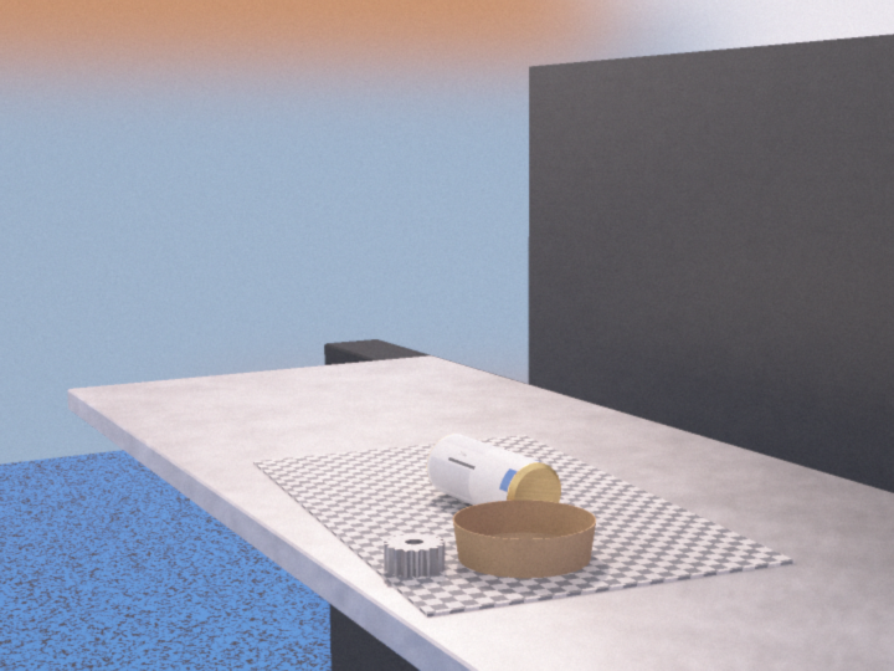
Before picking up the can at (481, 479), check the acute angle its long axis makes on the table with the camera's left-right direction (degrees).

58 degrees.

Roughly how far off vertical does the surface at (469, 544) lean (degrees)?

8 degrees.

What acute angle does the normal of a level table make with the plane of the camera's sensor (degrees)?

8 degrees.

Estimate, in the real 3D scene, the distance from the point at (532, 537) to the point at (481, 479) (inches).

3 inches.

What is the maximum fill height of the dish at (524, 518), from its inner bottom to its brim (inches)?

1 inch.

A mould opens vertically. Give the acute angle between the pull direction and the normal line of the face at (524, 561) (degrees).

82 degrees.

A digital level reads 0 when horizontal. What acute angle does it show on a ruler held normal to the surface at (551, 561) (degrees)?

8 degrees.

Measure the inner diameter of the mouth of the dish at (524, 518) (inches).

4 inches.

